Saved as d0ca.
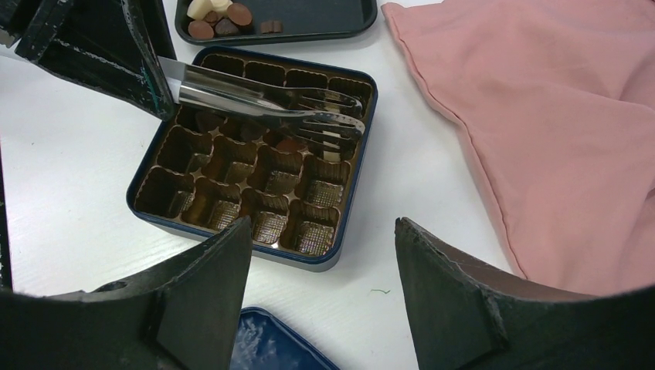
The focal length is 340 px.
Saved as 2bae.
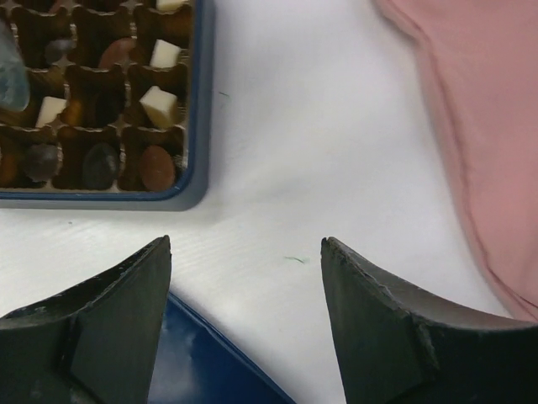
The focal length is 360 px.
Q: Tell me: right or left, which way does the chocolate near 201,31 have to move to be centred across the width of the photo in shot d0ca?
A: right
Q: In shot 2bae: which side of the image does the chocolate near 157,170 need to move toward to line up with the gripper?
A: right
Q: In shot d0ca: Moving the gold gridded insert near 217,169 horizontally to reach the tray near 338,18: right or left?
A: right
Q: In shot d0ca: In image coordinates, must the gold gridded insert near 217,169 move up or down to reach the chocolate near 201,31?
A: up
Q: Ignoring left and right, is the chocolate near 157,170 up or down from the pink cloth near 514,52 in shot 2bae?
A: down
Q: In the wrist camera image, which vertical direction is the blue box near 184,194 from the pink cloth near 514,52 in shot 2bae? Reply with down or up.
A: down
